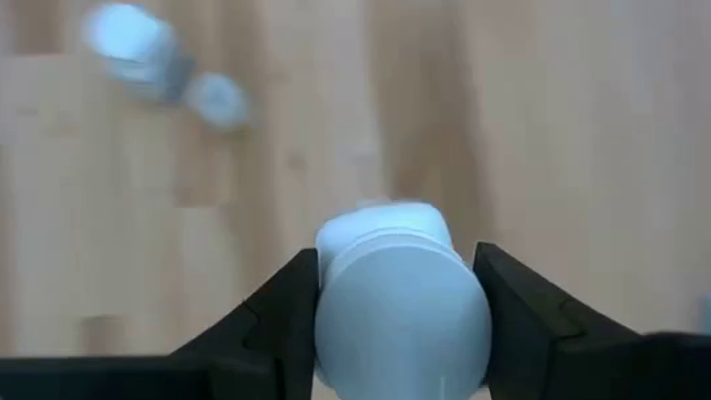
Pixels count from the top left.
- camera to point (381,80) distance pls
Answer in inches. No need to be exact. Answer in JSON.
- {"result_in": 15}
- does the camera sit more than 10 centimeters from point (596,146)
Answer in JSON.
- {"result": true}
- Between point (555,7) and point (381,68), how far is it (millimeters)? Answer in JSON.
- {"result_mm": 168}
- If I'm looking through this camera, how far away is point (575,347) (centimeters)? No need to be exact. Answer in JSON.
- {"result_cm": 6}
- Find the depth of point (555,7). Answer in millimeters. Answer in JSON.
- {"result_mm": 237}
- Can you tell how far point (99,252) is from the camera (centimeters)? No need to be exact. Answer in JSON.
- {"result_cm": 35}
